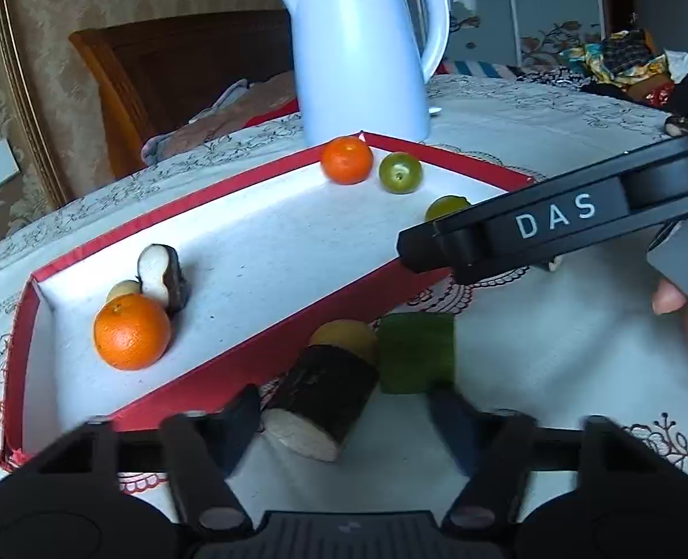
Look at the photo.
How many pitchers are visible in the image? There is one pitcher visible in the image.
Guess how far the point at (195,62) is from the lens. 134.2 centimeters
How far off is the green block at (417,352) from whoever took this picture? 15.7 centimeters
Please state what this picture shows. The picture shows a black gripper positioned over a cloth-covered table bearing pieces of produce and a shallow red-edged box.
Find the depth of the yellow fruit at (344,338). 16.9 centimeters
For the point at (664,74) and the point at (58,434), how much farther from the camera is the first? 80.6 centimeters
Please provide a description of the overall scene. A shallow white box with red edges rests on a patterned white tablecloth and holds round orange and green produce along with a dark-skinned cut piece. A dark-skinned cylindrical piece and a green block lie in front of the box, near the black gripper at the bottom of the view. A pale blue vessel with a handle, a wooden piece of furniture and assorted fabrics appear in the background.
